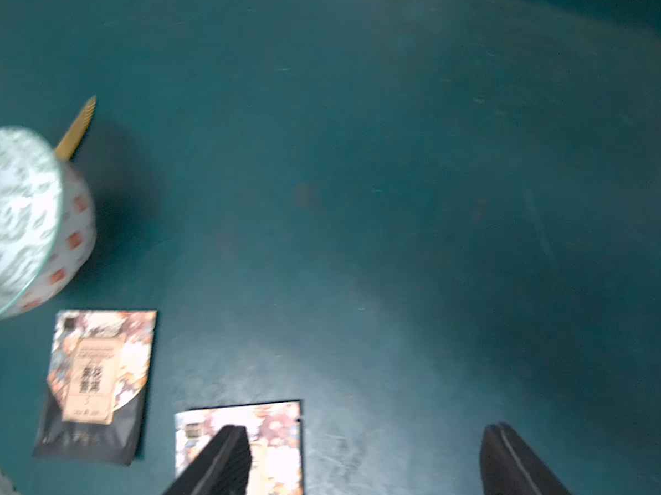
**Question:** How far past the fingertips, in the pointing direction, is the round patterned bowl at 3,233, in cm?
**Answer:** about 17.2 centimeters

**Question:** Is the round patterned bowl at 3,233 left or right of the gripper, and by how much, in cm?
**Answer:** left by 25.2 centimeters

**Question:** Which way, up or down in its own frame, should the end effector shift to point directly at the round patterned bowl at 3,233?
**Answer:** down

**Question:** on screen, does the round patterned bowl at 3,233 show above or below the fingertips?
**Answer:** above

